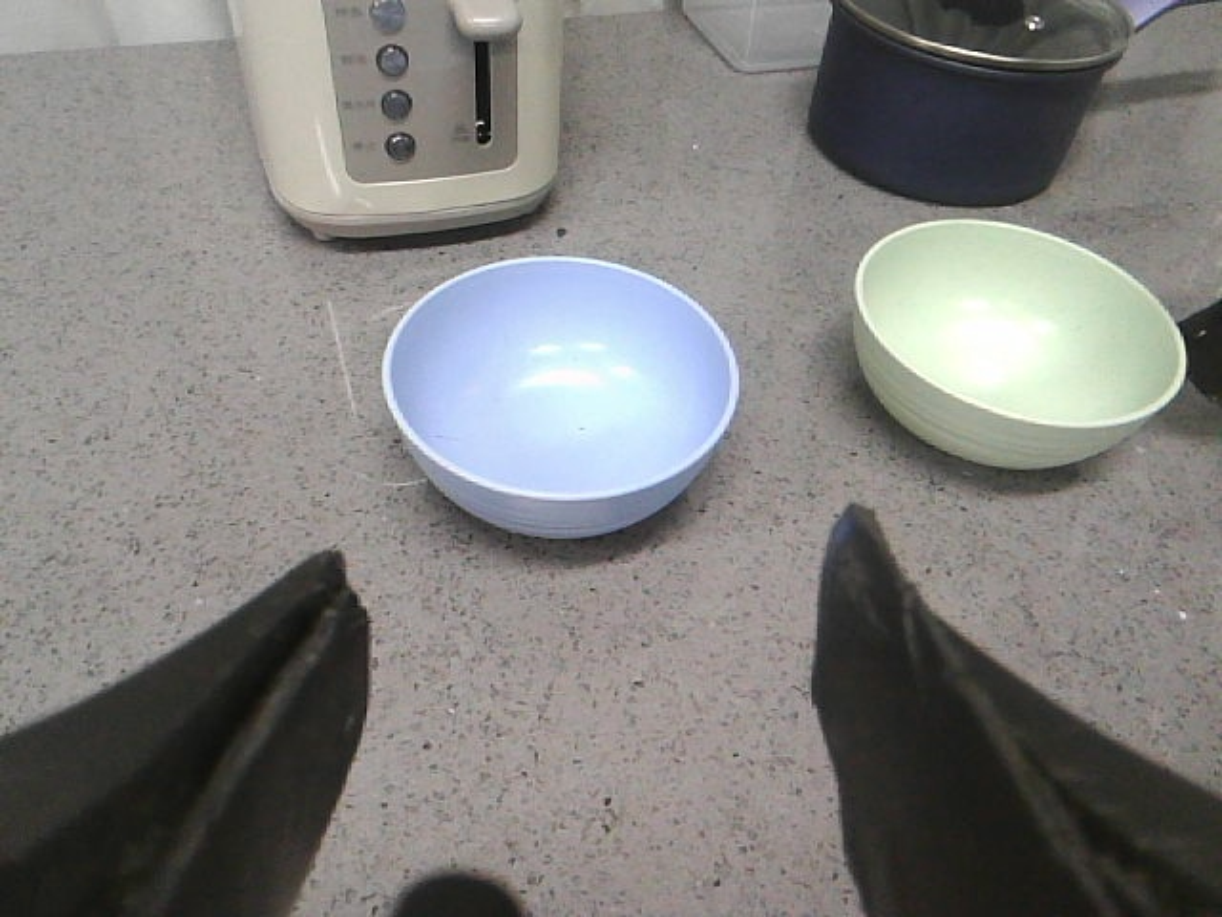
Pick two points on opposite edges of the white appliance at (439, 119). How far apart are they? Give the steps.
Actual size ~ 14.5 cm
Edges: (252, 119), (558, 119)
Size in the image = 558 - 252 = 306 px
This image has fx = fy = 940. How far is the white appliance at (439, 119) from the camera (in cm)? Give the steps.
Distance from the camera = focal length * actual size / size in the image = 940 * 14.5 / 306 = 44.5 cm
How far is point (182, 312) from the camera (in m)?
0.444
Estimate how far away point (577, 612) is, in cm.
34.4
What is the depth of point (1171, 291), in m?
0.512
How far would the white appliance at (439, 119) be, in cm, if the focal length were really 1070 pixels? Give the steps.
Distance from the camera = focal length * actual size / size in the image = 1070 * 14.5 / 306 = 50.7 cm
